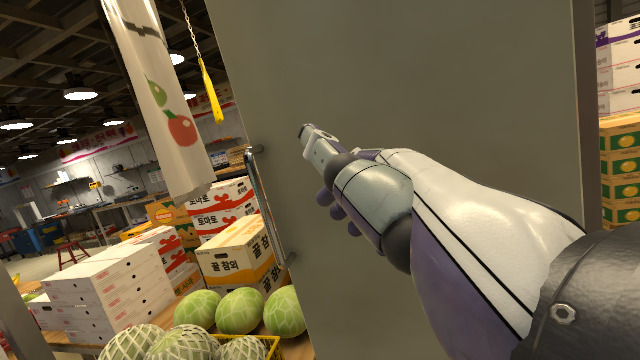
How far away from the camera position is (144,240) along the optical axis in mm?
1895

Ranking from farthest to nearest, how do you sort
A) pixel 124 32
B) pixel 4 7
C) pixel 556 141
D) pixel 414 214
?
pixel 4 7 → pixel 556 141 → pixel 124 32 → pixel 414 214

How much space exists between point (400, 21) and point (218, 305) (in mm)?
975

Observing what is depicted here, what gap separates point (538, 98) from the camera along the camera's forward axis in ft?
0.951

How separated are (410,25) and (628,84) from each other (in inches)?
96.52

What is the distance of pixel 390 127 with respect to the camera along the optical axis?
0.343 meters

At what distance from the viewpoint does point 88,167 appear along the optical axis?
19.539 feet

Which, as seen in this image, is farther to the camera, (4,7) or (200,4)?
(200,4)

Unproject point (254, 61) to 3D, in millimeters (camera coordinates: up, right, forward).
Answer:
(182, -100, 373)

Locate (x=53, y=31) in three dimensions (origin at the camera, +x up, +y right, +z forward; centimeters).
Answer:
(124.4, -223.3, 203.9)

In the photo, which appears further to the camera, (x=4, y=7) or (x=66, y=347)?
(x=4, y=7)

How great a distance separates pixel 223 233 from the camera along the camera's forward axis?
4.468 feet

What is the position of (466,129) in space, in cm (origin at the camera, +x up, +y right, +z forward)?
(6.6, 19.2, 31.8)

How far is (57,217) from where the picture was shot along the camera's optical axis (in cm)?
578.1

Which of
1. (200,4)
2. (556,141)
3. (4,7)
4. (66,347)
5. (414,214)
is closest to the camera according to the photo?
(414,214)

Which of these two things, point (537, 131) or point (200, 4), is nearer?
point (537, 131)

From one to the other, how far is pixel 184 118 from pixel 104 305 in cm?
105.0

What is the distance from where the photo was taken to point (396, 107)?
33.5 centimetres

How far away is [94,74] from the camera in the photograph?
3.266 m

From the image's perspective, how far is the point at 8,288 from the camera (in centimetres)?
99.2

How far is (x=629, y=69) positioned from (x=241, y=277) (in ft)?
9.146

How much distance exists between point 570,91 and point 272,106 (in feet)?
1.240

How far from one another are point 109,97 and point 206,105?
146.6 centimetres
